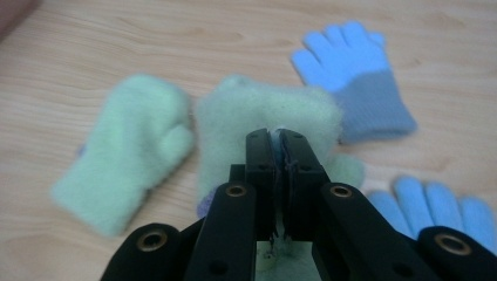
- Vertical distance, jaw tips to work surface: 7.0 cm
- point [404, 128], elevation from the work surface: 1.7 cm
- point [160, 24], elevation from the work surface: 0.0 cm
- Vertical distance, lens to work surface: 17.2 cm
